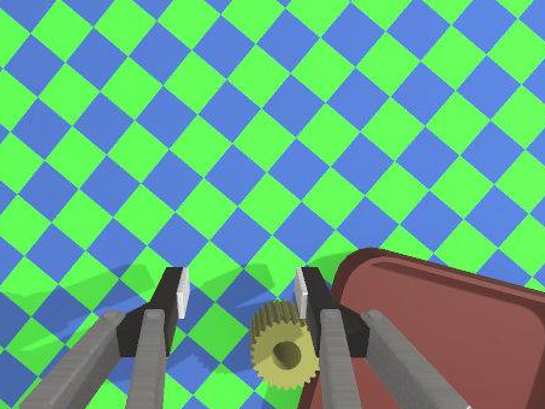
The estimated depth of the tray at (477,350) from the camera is one hundred eighty-seven millimetres.
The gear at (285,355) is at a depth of one hundred seventy millimetres.
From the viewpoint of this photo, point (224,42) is one hundred sixty millimetres away.
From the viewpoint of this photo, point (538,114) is one hundred seventy-seven millimetres away.
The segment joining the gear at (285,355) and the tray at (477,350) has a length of ninety-two millimetres.
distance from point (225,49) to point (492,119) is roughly one hundred thirty millimetres
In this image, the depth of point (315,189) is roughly one hundred seventy-three millimetres.
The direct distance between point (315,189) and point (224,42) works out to eighty-two millimetres.
